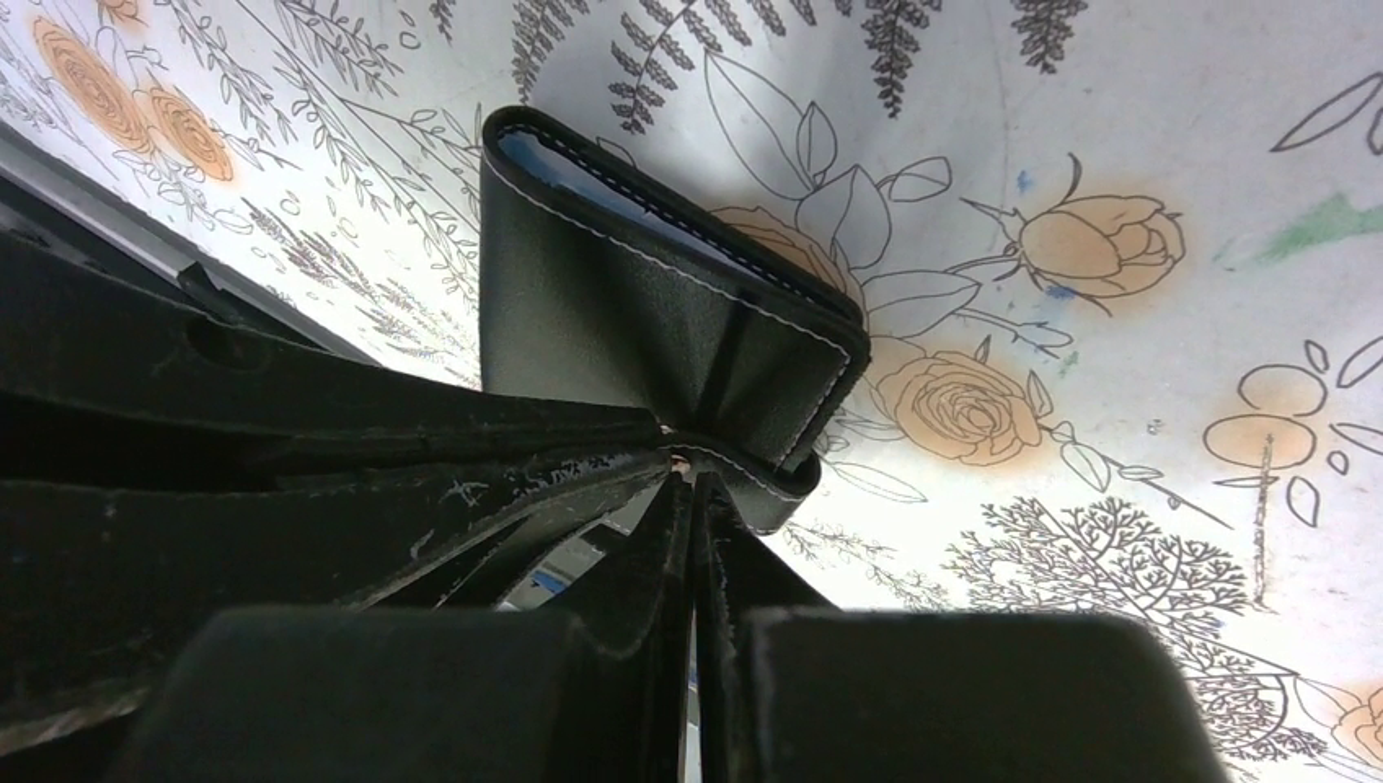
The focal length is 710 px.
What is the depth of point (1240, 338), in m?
0.09
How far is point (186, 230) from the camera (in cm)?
24.5
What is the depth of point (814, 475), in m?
0.15
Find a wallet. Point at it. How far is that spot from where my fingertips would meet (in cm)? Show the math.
Where the fingertips would meet: pixel (694, 486), depth ≈ 14.9 cm
Wallet: pixel (649, 314), depth ≈ 12.6 cm
Forward = object depth - fingertip depth = 12.6 - 14.9 = -2.3 cm
Right of the fingertips ≈ -0.8 cm
Down from the fingertips ≈ -3.3 cm
Total distance = √(forward² + right² + down²) = √((-2.3)² + (-0.8)² + (-3.3)²) = 4.1 cm
